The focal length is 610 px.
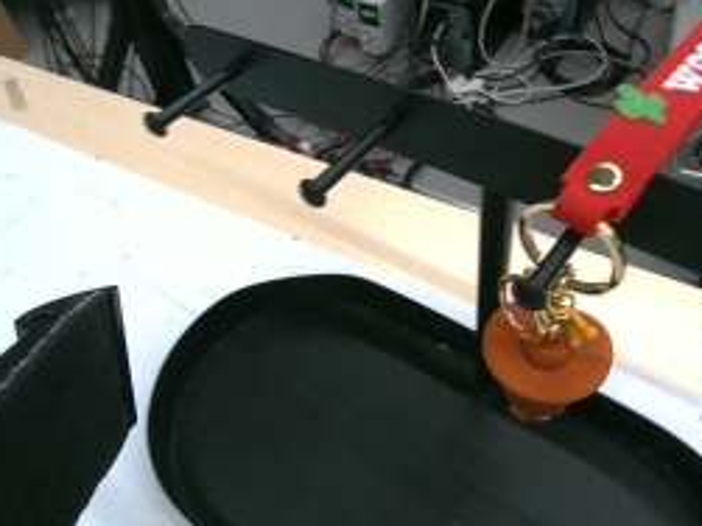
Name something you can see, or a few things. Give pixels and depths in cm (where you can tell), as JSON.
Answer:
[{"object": "black oval tray", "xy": [376, 496], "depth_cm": 29.5}, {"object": "black rack peg", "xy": [538, 269]}, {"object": "red strap keychain", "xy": [583, 250]}]

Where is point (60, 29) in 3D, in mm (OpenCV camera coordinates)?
(-554, -445, 1169)

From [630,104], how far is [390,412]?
0.699ft

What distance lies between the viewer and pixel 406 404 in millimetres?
322

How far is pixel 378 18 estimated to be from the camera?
1.55 meters

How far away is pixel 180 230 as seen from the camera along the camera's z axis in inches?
16.91

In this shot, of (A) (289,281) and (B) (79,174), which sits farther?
(B) (79,174)

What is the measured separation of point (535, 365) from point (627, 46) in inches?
63.04

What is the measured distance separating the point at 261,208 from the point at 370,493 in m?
0.24

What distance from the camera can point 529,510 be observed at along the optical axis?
281 millimetres

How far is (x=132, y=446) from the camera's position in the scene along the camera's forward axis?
1.075 feet

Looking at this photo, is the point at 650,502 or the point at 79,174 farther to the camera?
the point at 79,174

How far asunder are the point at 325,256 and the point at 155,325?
11.7 centimetres

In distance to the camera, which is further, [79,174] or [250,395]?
[79,174]

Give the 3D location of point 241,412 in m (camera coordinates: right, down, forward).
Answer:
(-0.060, 0.082, 0.332)

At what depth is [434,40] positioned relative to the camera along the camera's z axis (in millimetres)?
1524

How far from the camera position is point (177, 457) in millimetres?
318

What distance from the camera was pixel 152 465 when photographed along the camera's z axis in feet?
0.96
